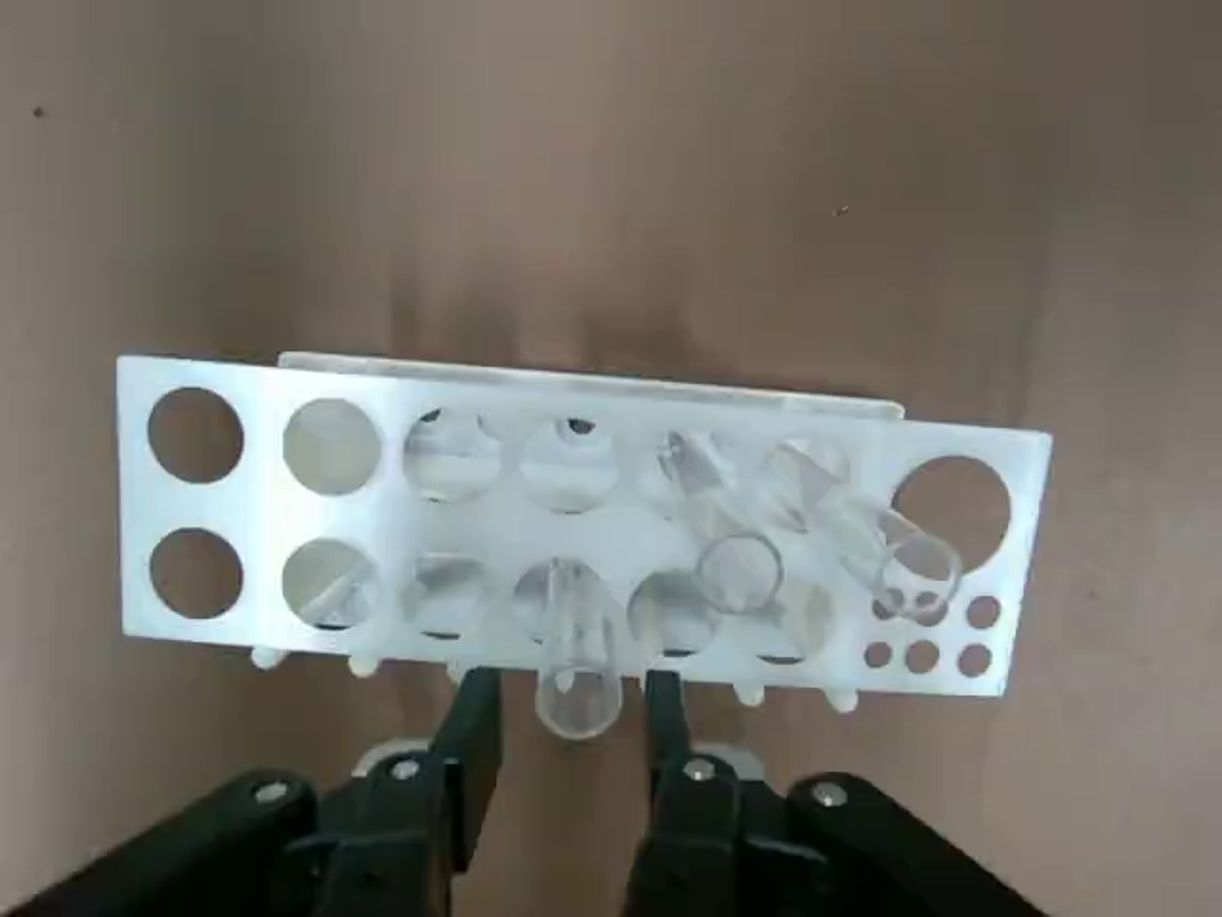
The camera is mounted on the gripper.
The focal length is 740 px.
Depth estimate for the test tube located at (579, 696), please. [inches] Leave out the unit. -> 6.1
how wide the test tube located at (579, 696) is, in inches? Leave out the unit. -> 0.6
